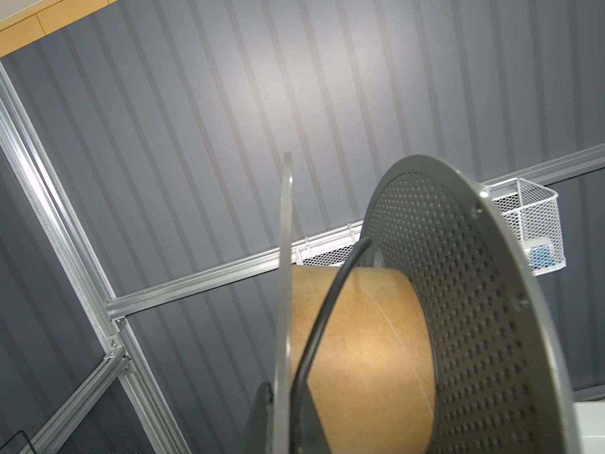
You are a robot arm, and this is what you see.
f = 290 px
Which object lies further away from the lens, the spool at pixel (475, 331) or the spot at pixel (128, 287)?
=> The spot at pixel (128, 287), by depth.
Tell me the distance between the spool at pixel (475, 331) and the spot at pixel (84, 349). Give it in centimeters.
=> About 66.7 cm apart.
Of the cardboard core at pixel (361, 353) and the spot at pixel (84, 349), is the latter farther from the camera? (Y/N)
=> Y
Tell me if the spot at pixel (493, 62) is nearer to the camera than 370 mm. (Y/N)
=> N
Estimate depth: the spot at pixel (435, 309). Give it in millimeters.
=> Estimated at 119 mm.
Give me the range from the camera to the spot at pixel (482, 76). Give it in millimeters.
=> It's 517 mm away.
